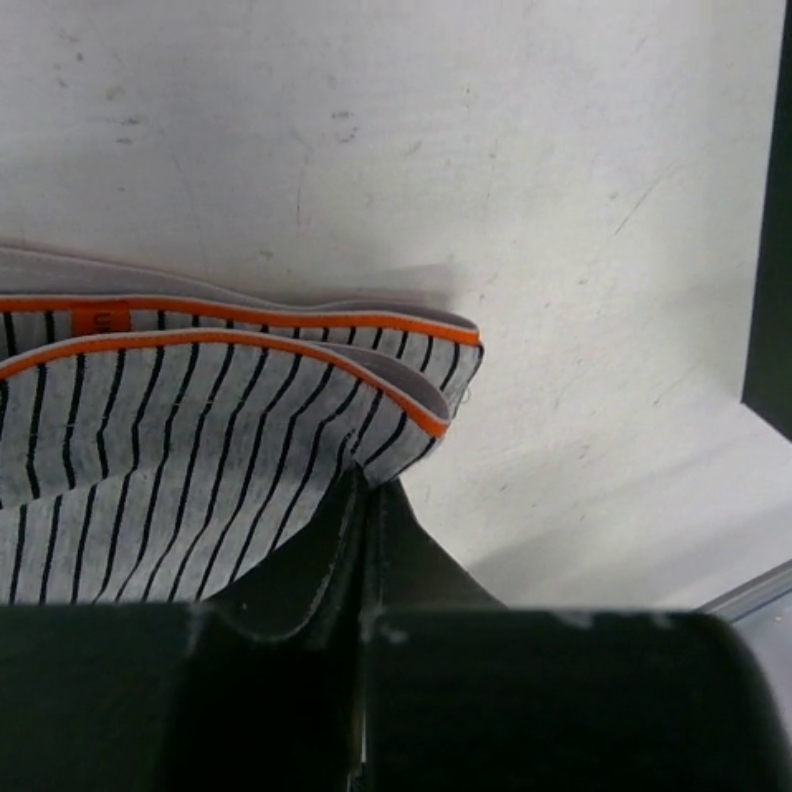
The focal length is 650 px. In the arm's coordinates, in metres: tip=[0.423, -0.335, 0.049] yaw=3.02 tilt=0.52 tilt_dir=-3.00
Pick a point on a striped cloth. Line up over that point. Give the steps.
Striped cloth: pixel (80, 447)
Going straight down, the gripper lands at: (358, 451)
Offset right in the picture ≈ -0.057 m
Offset up in the picture ≈ 0.015 m
Picture right, in the arm's axes = (cos(yaw), sin(yaw)) = (cos(3.02), sin(3.02)) = (-0.993, 0.121)
Picture up, in the arm's axes = (-sin(yaw), cos(yaw)) = (-0.121, -0.993)
Move = offset right × picture right + offset up × picture up = -0.057 × (-0.993, 0.121) + 0.015 × (-0.121, -0.993) = (0.055, -0.022) m
Goal = tip + move = (0.423, -0.335) + (0.055, -0.022) = (0.478, -0.357) m
Distance to move = √(0.055² + (-0.022)²) = 0.059 m
Already lined up (within 0.02 m)? 0.059 ≥ 0.02, so no
